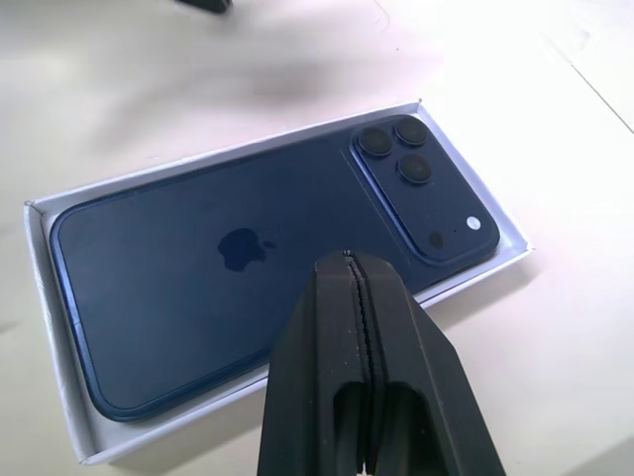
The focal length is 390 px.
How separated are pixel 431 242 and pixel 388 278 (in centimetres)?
7.7

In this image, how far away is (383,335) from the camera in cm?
6.4

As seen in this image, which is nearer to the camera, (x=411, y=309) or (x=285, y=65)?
(x=411, y=309)

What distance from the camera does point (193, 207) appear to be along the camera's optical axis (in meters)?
0.139

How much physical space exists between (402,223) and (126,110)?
13.5 cm

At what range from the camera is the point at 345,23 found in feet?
0.771

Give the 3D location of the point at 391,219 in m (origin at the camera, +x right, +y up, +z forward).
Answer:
(0.031, 0.007, 0.151)

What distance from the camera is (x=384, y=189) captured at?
0.156 meters

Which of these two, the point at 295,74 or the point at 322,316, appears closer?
the point at 322,316

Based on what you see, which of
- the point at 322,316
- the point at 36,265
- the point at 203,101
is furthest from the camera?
the point at 203,101

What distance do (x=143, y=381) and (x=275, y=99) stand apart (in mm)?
143

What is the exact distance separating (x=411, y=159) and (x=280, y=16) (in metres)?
0.132

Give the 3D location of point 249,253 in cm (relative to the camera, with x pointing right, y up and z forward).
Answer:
(-2.1, -0.5, 13.3)

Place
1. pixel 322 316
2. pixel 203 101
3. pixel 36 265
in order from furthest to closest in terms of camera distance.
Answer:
pixel 203 101, pixel 36 265, pixel 322 316

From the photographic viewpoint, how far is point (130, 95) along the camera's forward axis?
0.602ft

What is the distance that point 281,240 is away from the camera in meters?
0.138

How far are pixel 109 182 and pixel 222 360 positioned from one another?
82 millimetres

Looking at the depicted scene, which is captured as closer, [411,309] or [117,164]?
[411,309]

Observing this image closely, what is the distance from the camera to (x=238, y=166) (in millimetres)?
157

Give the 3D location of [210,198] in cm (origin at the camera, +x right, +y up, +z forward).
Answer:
(-3.7, 1.4, 14.3)

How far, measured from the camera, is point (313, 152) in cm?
16.8

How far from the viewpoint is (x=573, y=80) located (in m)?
0.244

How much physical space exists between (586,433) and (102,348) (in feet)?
0.534
